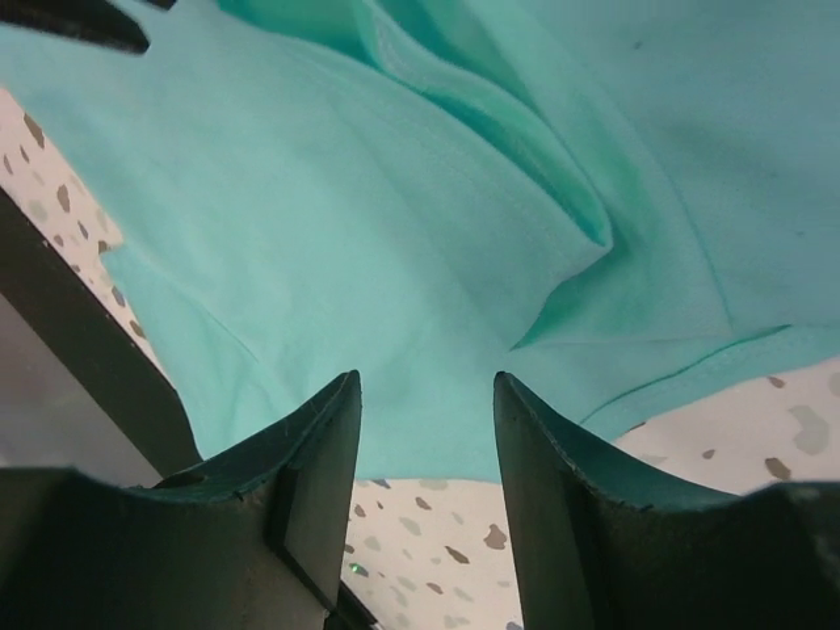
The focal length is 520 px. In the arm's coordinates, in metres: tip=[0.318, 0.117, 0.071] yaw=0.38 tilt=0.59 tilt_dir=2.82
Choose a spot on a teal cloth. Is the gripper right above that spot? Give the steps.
Teal cloth: pixel (429, 196)
Spot straight below the gripper: (500, 299)
Gap right in the image ≈ -0.030 m
Gap up in the image ≈ 0.037 m
Image right, in the arm's axes = (cos(yaw), sin(yaw)) = (cos(0.38), sin(0.38)) = (0.929, 0.371)
Image up, in the arm's axes = (-sin(yaw), cos(yaw)) = (-0.371, 0.929)
Move = gap right × image right + gap up × image up = -0.030 × (0.929, 0.371) + 0.037 × (-0.371, 0.929) = (-0.042, 0.023) m
New position = tip + move = (0.318, 0.117) + (-0.042, 0.023) = (0.276, 0.140) m
Length of the move = √((-0.042)² + 0.023²) = 0.048 m
Lined up (within 0.02 m)? 0.048 ≥ 0.02, so no
